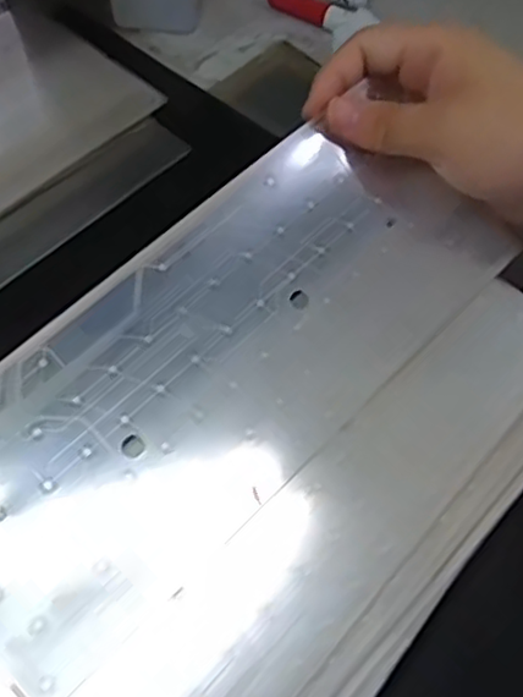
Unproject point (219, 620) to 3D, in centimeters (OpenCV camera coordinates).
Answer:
(-1.5, 9.8, 28.2)

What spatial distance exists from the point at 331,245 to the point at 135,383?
106 mm

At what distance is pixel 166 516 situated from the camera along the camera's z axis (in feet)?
0.981

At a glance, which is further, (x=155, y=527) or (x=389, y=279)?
(x=389, y=279)

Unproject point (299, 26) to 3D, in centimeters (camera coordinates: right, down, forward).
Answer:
(2.6, -21.5, 49.6)

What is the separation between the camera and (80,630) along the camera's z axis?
0.922ft

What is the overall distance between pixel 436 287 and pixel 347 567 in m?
0.132

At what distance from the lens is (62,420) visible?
0.308m

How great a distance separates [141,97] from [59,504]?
0.251 meters

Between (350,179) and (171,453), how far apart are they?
145 mm

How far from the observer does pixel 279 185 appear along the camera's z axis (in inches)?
13.11

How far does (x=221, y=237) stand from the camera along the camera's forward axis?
32.8 centimetres

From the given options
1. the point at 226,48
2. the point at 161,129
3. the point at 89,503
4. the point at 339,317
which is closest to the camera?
the point at 89,503

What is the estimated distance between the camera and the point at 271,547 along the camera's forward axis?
0.295 metres

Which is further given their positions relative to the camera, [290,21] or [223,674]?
[290,21]

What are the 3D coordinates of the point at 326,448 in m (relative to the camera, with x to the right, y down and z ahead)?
(0.027, 0.041, 0.317)

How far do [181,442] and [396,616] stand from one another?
0.350 ft

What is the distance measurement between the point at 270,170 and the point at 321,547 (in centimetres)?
16.0

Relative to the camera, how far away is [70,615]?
11.17 inches

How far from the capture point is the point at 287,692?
0.272 metres

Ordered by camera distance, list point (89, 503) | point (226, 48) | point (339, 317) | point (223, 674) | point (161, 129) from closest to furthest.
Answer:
point (223, 674), point (89, 503), point (339, 317), point (161, 129), point (226, 48)

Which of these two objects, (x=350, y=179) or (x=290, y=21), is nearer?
(x=350, y=179)

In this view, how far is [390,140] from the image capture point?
328 mm
